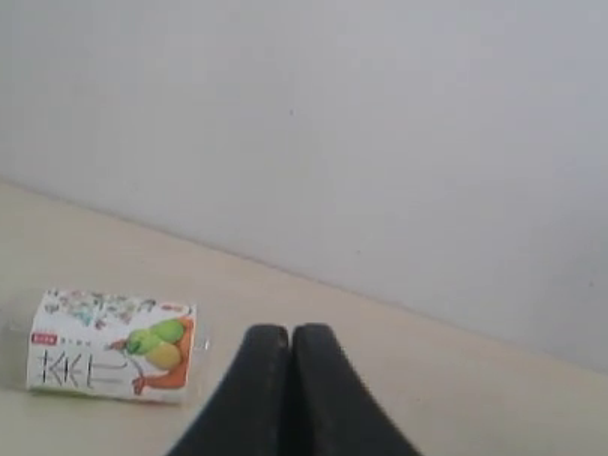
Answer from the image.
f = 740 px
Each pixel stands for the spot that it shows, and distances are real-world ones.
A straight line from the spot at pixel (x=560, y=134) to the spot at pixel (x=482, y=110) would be 3 in long.
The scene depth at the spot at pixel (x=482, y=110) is 25 in.
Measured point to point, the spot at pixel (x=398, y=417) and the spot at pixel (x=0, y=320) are 12 in apart.
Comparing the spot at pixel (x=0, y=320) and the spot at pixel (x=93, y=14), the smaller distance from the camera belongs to the spot at pixel (x=0, y=320).
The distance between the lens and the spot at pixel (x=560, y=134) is 25 in.
